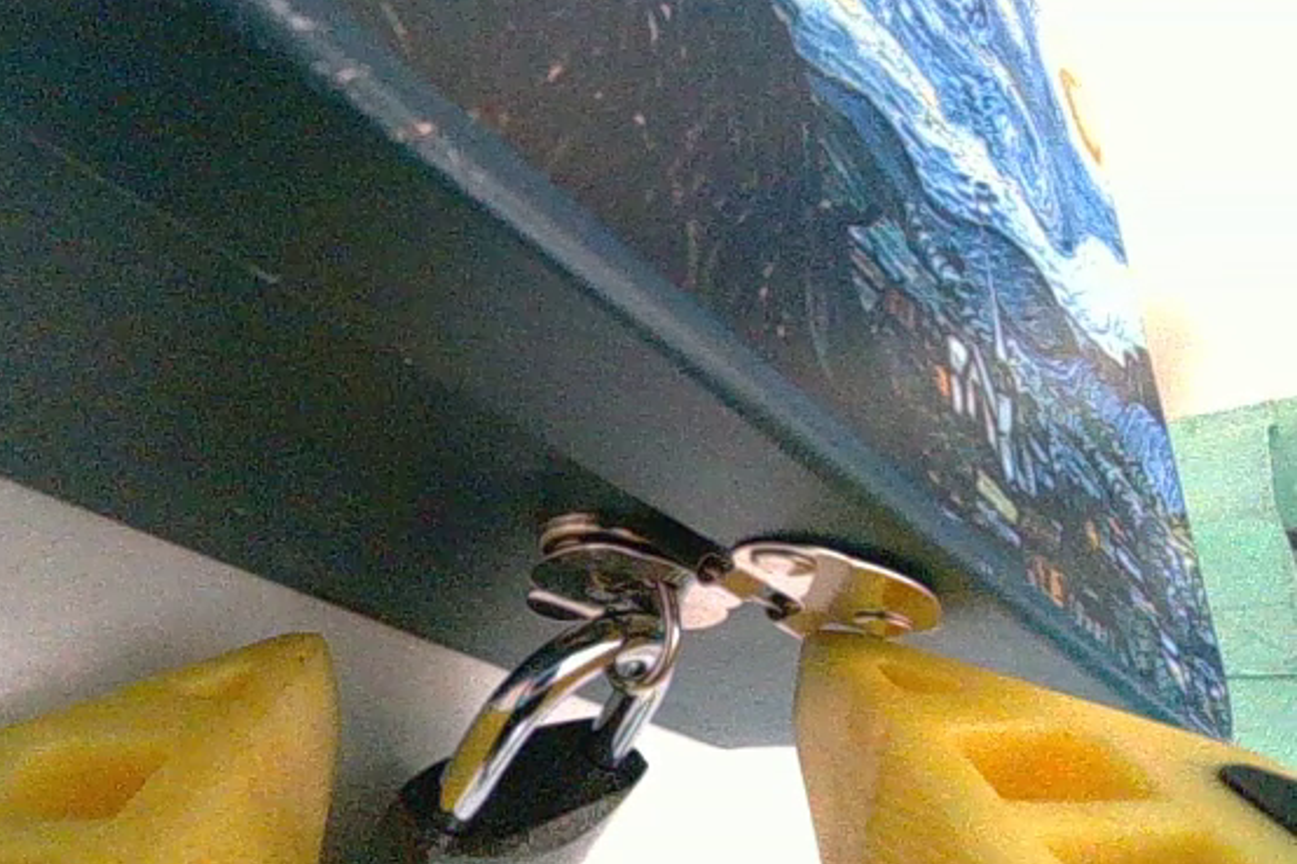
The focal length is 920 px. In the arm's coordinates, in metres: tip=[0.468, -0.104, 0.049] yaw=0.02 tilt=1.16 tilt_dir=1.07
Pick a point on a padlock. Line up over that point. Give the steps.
Padlock: pixel (530, 790)
Where the gripper would land: (564, 680)
Gap right in the picture ≈ 0.001 m
Gap up in the picture ≈ -0.010 m
Picture right, in the arm's axes = (cos(yaw), sin(yaw)) = (cos(0.02), sin(0.02)) = (1.000, 0.020)
Picture up, in the arm's axes = (-sin(yaw), cos(yaw)) = (-0.020, 1.000)
Move = gap right · picture right + gap up · picture up = 0.001 · (1.000, 0.020) + (-0.010) · (-0.020, 1.000) = (0.001, -0.010) m
Goal = tip + move = (0.468, -0.104) + (0.001, -0.010) = (0.469, -0.114) m
Length of the move = √(0.001² + (-0.010)²) = 0.010 m
Already lined up (within 0.02 m)? 0.010 < 0.02, so yes
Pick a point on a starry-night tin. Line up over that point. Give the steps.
Starry-night tin: pixel (783, 176)
Where the gripper would land: (564, 680)
Gap right in the picture ≈ -0.018 m, after correcting for the viewing angle (in raw pixels, the point is right of the landing spot)
Gap up in the picture ≈ 0.032 m
Picture right, in the arm's axes = (cos(yaw), sin(yaw)) = (cos(0.02), sin(0.02)) = (1.000, 0.020)
Picture up, in the arm's axes = (-sin(yaw), cos(yaw)) = (-0.020, 1.000)
Move = gap right · picture right + gap up · picture up = -0.018 · (1.000, 0.020) + 0.032 · (-0.020, 1.000) = (-0.019, 0.032) m
Goal = tip + move = (0.468, -0.104) + (-0.019, 0.032) = (0.449, -0.072) m
Length of the move = √((-0.019)² + 0.032²) = 0.037 m
Already lined up (within 0.02 m)? 0.037 ≥ 0.02, so no
